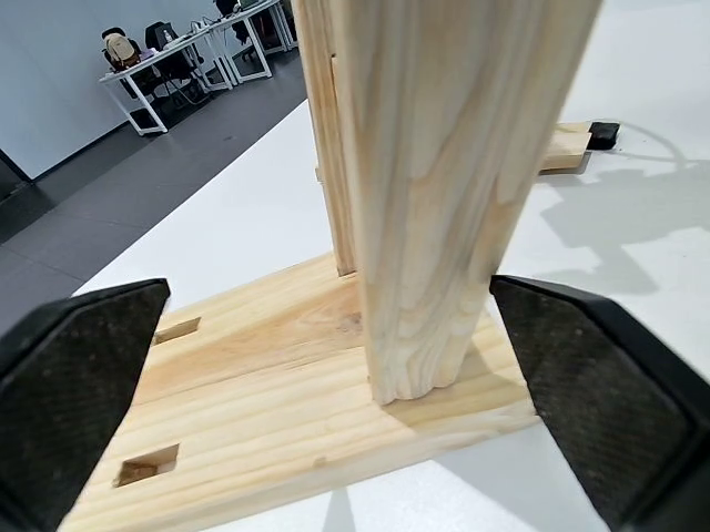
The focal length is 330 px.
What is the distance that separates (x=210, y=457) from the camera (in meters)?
0.16

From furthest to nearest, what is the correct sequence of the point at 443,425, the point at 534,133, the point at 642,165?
the point at 642,165 > the point at 443,425 > the point at 534,133

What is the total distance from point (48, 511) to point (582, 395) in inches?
3.71

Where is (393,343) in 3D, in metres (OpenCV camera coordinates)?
(0.014, 0.022, 0.118)

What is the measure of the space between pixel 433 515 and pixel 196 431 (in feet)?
0.40

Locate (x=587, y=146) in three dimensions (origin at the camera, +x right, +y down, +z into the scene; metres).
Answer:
(0.202, -0.115, 0.289)

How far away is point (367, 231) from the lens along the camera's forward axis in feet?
0.26

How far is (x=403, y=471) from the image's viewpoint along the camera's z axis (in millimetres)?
149

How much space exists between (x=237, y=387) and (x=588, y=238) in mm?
240

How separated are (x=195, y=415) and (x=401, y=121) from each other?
0.608ft

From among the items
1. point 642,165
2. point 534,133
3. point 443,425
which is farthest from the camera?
point 642,165

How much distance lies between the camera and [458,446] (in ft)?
0.49

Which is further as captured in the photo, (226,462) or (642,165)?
(642,165)

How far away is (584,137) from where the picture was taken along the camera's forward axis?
11.01 inches

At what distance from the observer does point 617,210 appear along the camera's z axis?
9.17 inches

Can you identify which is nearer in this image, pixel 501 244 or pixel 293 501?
pixel 501 244

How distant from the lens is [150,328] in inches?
3.55

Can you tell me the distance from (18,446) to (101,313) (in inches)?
1.13

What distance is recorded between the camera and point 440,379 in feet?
0.49

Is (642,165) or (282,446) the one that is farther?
(642,165)

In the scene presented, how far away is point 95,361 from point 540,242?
0.816 ft

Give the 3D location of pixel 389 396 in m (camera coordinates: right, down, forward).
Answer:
(0.017, 0.052, 0.151)

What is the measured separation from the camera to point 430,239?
0.270ft
